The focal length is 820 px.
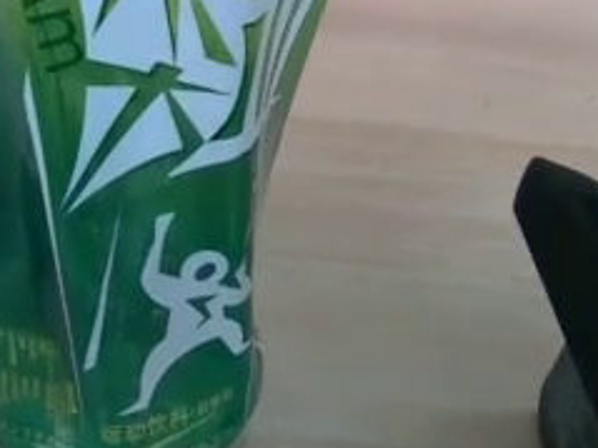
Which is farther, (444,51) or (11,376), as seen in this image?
(444,51)

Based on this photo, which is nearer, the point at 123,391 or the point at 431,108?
the point at 123,391

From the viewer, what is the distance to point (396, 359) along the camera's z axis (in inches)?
9.86

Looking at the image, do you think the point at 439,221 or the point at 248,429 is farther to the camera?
the point at 439,221

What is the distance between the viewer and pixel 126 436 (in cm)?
15.9

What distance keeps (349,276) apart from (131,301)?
5.56 inches

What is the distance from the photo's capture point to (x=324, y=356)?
0.804ft

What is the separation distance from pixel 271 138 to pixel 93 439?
0.230ft

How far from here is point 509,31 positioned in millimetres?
440

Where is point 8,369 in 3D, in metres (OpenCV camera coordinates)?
(-0.057, 0.029, 0.157)

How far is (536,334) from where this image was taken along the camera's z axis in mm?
271

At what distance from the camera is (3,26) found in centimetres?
10.7

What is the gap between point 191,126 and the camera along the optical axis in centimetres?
11.8

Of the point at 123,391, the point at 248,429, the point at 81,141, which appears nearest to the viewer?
the point at 81,141

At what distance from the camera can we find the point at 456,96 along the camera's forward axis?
0.380 m

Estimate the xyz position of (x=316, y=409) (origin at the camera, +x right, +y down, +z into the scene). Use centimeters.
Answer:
(0.4, 5.1, 22.9)

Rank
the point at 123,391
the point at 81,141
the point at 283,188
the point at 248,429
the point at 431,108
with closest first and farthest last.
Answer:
the point at 81,141, the point at 123,391, the point at 248,429, the point at 283,188, the point at 431,108

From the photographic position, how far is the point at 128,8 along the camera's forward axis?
103mm

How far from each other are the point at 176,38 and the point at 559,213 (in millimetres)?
57

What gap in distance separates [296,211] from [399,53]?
13.8 centimetres

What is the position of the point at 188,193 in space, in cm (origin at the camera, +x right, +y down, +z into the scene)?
(-1.7, -0.5, 12.8)

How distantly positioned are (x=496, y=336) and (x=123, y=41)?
18.9 cm

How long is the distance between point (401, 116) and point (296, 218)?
0.091 metres
